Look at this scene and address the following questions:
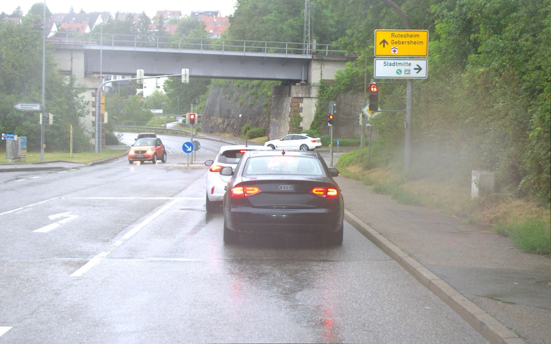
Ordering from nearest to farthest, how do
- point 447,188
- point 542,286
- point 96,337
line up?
point 96,337, point 542,286, point 447,188

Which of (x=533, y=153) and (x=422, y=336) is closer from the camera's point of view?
(x=422, y=336)

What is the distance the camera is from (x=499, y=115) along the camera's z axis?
69.2ft

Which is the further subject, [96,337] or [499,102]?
[499,102]

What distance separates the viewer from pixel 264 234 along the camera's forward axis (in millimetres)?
14027

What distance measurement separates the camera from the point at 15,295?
923 cm

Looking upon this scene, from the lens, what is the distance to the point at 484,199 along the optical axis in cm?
1904

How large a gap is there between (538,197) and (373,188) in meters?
9.53

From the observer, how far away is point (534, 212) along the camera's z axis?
1691 centimetres

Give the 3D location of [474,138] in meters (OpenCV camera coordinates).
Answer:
(4.59, -0.67, 22.52)

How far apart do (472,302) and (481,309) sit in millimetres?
424

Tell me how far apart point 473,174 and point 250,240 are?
964 centimetres

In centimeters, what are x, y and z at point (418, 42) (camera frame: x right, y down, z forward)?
(429, -372, 2920)

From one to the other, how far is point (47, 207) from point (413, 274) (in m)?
11.4

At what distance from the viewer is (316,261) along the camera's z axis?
1198 centimetres

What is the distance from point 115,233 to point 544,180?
743 centimetres

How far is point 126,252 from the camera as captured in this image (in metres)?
12.7

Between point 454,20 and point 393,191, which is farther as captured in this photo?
point 454,20

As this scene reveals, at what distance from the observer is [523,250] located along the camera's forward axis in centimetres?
1319

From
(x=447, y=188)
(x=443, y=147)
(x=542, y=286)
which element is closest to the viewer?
(x=542, y=286)

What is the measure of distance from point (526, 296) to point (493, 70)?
1315 cm

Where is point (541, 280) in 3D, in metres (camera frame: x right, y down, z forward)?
(2.75, 1.14, 10.09)

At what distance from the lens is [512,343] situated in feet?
22.9
